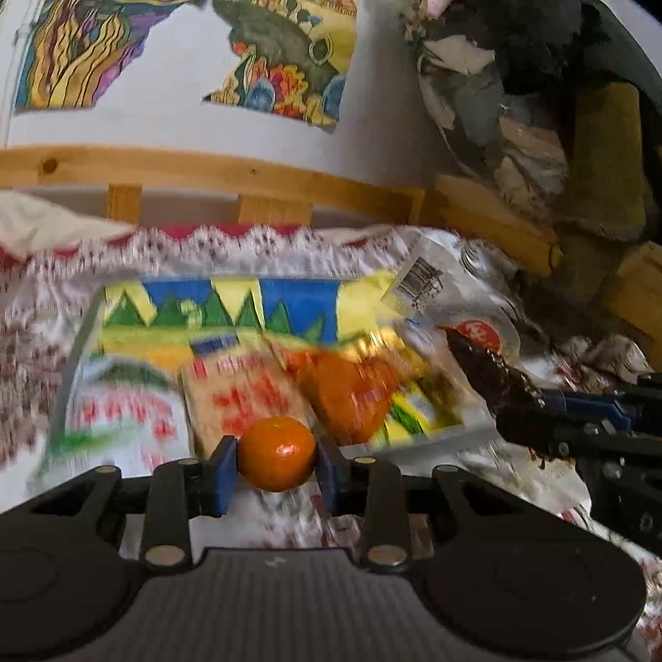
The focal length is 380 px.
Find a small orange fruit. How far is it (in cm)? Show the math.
Position in the image: (277, 450)
Endpoints: (272, 491), (279, 416)
Apparent size = √((279 - 272)² + (491 - 416)²) = 75 px
True size ≈ 2.7 cm
Distance from the camera = focal length · true size / apparent size = 380 · 2.7 / 75 = 13.7 cm
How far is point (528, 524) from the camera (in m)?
0.057
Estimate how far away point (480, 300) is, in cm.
38.5
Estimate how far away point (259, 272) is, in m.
0.443
